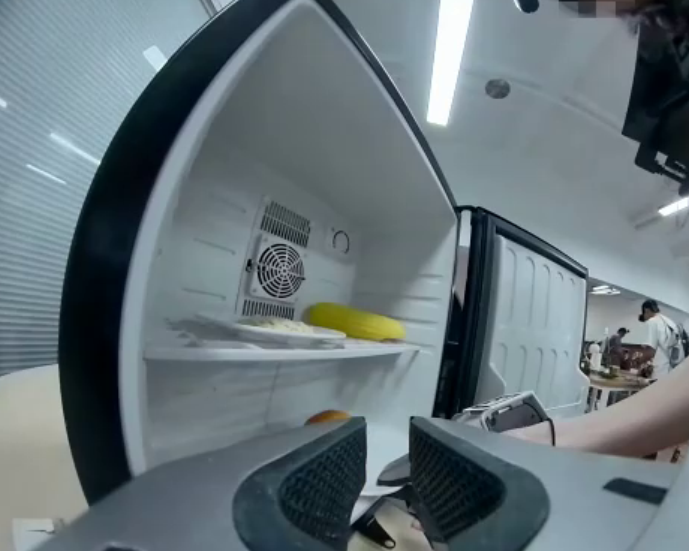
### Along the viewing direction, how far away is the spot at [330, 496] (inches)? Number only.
2.6

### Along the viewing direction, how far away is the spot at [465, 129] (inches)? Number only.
90.4

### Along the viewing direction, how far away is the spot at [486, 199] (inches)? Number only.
99.5

